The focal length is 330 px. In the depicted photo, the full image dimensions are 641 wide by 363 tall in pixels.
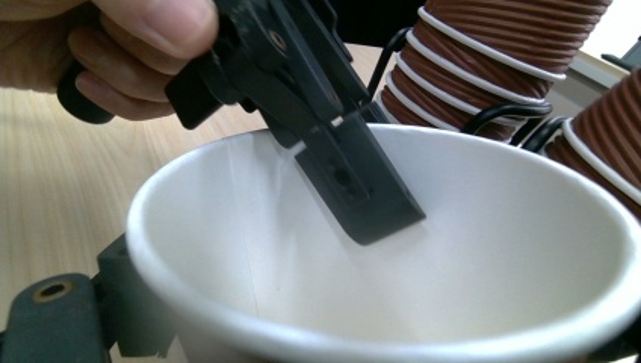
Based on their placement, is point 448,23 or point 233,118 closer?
point 448,23

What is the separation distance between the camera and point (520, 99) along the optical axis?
166 millimetres

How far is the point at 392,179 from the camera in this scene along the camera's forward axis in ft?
0.277

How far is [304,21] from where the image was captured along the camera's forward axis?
5.08 inches

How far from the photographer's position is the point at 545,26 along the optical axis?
0.149 m

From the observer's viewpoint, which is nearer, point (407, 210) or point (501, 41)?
point (407, 210)

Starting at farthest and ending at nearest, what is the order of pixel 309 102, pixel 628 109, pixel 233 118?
pixel 233 118 > pixel 628 109 > pixel 309 102

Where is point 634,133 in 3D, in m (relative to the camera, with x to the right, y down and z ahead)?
(0.112, -0.017, 0.117)

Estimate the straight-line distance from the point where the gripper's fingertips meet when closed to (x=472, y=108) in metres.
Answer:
0.101

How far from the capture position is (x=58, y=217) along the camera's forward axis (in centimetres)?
17.6

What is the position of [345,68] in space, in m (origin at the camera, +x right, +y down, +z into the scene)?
(0.011, -0.047, 0.137)

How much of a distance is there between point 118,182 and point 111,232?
40 millimetres

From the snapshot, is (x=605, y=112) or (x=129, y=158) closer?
(x=605, y=112)

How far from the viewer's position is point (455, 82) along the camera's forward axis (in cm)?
16.8

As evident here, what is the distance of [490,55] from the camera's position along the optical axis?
0.155 metres

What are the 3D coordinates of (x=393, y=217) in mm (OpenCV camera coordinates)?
(19, 9, 87)

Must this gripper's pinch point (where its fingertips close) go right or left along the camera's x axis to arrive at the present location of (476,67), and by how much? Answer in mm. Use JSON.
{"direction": "right", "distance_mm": 68}

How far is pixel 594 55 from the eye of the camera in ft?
4.273

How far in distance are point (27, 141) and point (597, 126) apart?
30.5 centimetres

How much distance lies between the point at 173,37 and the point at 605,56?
1.746 m

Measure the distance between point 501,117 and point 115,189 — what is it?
8.91 inches

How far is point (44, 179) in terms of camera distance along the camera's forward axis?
0.190m

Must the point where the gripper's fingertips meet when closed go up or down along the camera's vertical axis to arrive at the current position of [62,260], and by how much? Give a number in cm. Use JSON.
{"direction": "down", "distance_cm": 3.3}

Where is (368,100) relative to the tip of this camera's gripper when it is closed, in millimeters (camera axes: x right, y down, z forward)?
(12, -42, 33)

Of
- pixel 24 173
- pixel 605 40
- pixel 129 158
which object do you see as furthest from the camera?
pixel 605 40

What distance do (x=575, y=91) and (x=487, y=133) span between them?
144.3cm

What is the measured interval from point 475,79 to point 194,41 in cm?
14.0
